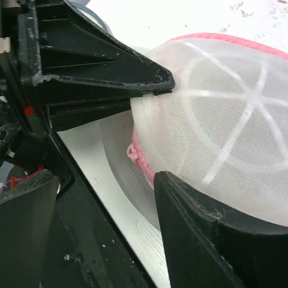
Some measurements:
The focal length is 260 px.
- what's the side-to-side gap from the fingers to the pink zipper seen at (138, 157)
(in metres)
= 0.020 to the right
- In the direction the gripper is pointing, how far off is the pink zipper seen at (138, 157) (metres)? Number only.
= 0.011
